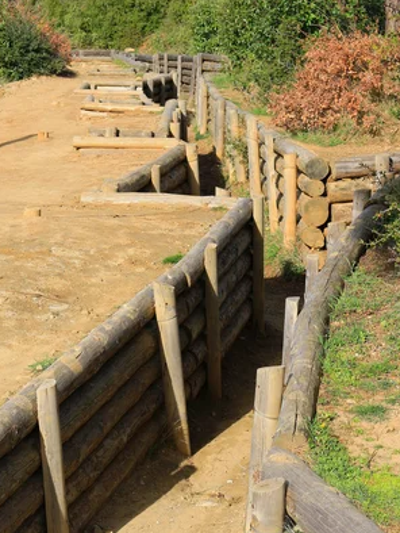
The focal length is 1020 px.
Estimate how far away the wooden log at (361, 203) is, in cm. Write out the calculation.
Endpoints: (358, 188), (354, 221)
Real size ≈ 34.4 cm
Size in pixels = √((358 - 354)² + (221 - 188)²) = 33 px
Distance from the camera = focal length × real size / size in pixels = 1020 × 34.4 / 33 = 1063.3 cm
